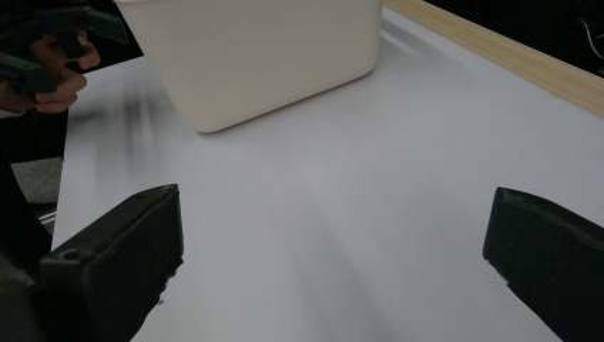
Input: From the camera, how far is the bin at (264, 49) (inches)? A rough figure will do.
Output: 12 inches
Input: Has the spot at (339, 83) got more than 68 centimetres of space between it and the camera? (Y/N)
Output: N
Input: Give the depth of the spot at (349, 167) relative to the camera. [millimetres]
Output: 290 millimetres
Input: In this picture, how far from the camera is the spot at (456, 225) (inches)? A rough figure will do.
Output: 9 inches
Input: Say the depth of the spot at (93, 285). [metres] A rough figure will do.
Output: 0.06 metres
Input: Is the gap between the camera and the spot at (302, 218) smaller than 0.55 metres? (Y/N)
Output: Y
